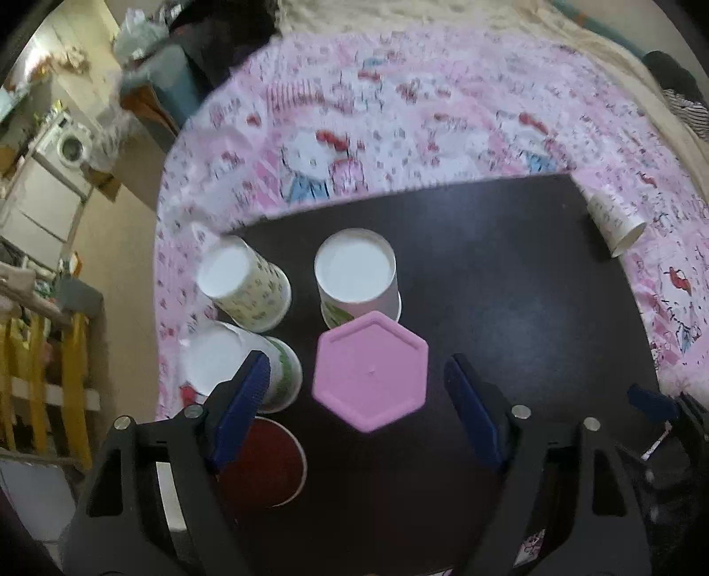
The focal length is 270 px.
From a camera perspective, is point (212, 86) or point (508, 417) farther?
point (212, 86)

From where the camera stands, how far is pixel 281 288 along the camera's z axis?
9.60 inches

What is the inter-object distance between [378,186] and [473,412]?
280 mm

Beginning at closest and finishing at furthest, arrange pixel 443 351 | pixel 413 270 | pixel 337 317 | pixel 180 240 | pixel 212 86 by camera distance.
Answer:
1. pixel 337 317
2. pixel 443 351
3. pixel 413 270
4. pixel 180 240
5. pixel 212 86

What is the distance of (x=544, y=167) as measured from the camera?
29.6cm

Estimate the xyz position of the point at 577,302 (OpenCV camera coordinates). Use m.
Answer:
(0.238, 0.019, 0.223)

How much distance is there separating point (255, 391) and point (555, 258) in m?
0.310

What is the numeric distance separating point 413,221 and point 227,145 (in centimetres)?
30.5

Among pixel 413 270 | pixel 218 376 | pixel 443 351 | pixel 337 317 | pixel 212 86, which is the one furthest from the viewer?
pixel 212 86

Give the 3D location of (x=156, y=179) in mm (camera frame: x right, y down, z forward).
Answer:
(-603, -316, 615)

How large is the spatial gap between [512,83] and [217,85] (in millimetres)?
589

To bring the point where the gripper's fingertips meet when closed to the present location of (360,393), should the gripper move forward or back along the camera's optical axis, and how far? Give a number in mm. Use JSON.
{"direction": "back", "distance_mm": 23}

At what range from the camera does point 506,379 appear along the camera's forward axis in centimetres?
20.8

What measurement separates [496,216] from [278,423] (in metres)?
0.307

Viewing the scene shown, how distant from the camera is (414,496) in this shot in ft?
0.568

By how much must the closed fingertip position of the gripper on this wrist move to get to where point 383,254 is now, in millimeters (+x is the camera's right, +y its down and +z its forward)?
(18, -54, 47)

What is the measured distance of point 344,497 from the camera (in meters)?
0.177

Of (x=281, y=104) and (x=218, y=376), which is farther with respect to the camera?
(x=281, y=104)

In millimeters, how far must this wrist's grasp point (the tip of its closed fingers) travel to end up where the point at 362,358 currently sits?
18

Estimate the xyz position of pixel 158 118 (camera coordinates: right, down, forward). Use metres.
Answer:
(-0.328, -0.276, 0.299)

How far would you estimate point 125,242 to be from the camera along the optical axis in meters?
1.059

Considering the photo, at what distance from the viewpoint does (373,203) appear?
297 millimetres

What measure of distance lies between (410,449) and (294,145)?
371mm

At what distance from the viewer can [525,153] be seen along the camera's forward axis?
308 millimetres

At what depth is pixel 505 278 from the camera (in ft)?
0.804

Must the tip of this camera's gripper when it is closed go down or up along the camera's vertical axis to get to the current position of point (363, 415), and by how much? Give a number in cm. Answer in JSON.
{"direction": "down", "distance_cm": 1.9}

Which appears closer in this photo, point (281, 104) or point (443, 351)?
point (443, 351)
